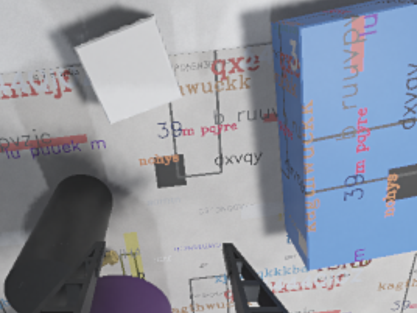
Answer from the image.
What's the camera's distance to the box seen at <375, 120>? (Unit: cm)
17.4 centimetres
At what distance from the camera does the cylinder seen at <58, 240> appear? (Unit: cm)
14.9 centimetres
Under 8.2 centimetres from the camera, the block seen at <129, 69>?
No
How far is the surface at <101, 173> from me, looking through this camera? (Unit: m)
0.211 metres
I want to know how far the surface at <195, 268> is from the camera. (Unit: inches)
9.8 inches
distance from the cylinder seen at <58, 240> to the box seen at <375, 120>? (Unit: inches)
6.1 inches
